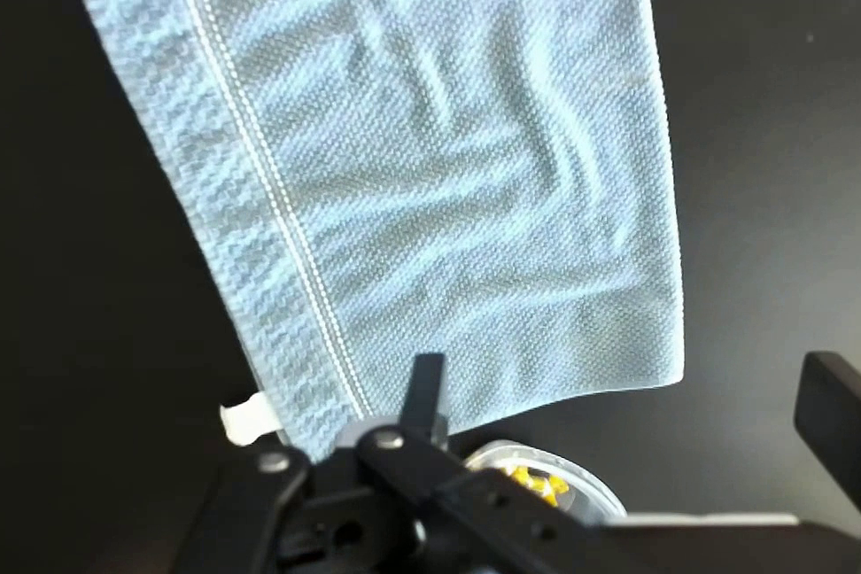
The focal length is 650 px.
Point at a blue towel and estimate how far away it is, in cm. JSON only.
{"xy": [413, 149], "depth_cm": 45.8}
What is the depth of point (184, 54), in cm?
41.4
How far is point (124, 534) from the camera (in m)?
0.531
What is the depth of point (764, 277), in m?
0.551
